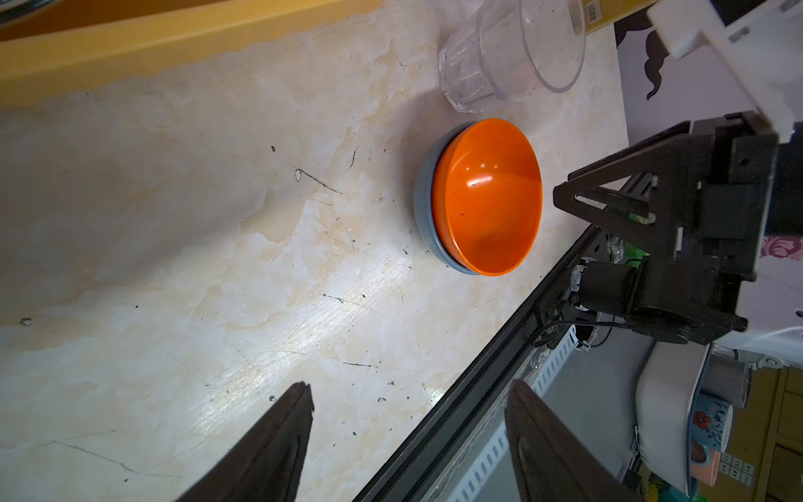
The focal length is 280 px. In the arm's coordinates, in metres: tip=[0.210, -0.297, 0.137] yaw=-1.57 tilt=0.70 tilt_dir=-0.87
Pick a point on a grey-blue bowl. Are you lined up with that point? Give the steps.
Grey-blue bowl: pixel (423, 203)
Spot straight below the gripper: (306, 308)
Gap right in the picture ~ 0.075 m
Gap up in the picture ~ 0.070 m
Picture right, in the arm's axes = (cos(yaw), sin(yaw)) = (cos(-1.57), sin(-1.57)) = (0.001, -1.000)
Picture up, in the arm's axes = (-sin(yaw), cos(yaw)) = (1.000, 0.001)
Move = gap right * picture right + gap up * picture up = 0.075 * (0.001, -1.000) + 0.070 * (1.000, 0.001) = (0.070, -0.075) m
Goal = tip + move = (0.210, -0.297) + (0.070, -0.075) = (0.280, -0.372) m
Length of the move = sqrt(0.070**2 + (-0.075)**2) = 0.103 m
Lined up (within 0.02 m)? 0.103 >= 0.02, so no
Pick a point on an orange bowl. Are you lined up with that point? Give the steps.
Orange bowl: pixel (486, 195)
Spot straight below the gripper: (306, 308)
Gap right in the picture ~ 0.156 m
Gap up in the picture ~ 0.081 m
Picture right, in the arm's axes = (cos(yaw), sin(yaw)) = (cos(-1.57), sin(-1.57)) = (0.001, -1.000)
Picture up, in the arm's axes = (-sin(yaw), cos(yaw)) = (1.000, 0.001)
Move = gap right * picture right + gap up * picture up = 0.156 * (0.001, -1.000) + 0.081 * (1.000, 0.001) = (0.081, -0.156) m
Goal = tip + move = (0.210, -0.297) + (0.081, -0.156) = (0.291, -0.453) m
Length of the move = sqrt(0.081**2 + (-0.156)**2) = 0.176 m
Lined up (within 0.02 m)? 0.176 >= 0.02, so no
